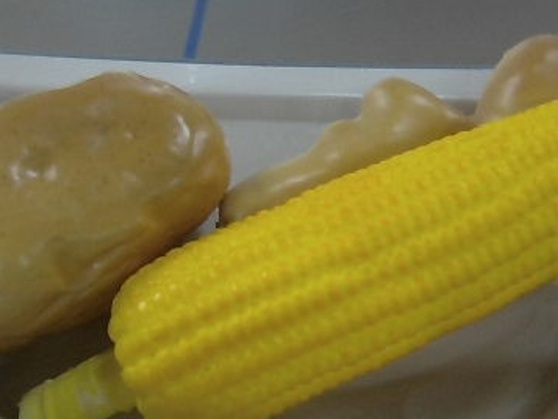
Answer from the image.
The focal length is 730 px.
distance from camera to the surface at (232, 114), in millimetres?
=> 258 mm
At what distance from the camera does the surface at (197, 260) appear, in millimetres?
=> 175 mm
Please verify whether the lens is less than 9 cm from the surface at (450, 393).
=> no
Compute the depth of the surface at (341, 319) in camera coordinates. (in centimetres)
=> 16.7 cm
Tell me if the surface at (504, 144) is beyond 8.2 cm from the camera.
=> yes
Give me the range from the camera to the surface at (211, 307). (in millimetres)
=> 165 mm
